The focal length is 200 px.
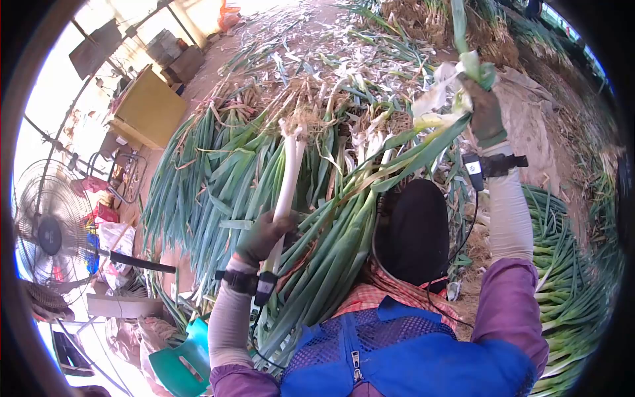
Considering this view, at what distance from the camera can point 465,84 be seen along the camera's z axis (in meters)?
0.241

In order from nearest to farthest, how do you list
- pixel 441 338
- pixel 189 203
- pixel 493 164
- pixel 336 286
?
pixel 441 338 < pixel 493 164 < pixel 336 286 < pixel 189 203

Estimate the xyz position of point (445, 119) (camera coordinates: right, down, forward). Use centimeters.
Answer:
(24.5, -16.7, 32.3)

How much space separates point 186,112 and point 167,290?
66.02 inches

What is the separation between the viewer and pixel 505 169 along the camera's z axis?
9.02 inches

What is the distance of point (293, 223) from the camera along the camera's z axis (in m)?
0.392

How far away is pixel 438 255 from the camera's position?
45.0cm

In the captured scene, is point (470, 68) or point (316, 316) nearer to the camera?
point (470, 68)

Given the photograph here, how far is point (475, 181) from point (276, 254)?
42.4cm

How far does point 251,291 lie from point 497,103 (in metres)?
0.565

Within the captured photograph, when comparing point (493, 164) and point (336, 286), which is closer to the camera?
point (493, 164)

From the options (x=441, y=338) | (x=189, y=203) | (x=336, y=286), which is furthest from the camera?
(x=189, y=203)

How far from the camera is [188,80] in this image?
69.18 inches

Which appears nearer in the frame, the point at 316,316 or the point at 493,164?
the point at 493,164

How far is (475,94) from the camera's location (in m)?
0.226

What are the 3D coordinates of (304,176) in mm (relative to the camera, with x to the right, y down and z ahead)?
(-61, -100, 740)

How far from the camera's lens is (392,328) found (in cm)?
24.8

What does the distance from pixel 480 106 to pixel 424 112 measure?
0.147 m

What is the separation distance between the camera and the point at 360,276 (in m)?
0.529

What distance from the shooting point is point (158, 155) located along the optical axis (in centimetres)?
148.3

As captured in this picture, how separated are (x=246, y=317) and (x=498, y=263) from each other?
46.3 cm

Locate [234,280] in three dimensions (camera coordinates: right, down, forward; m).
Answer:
(-0.156, 0.136, 0.321)

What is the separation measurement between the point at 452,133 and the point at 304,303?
0.485m
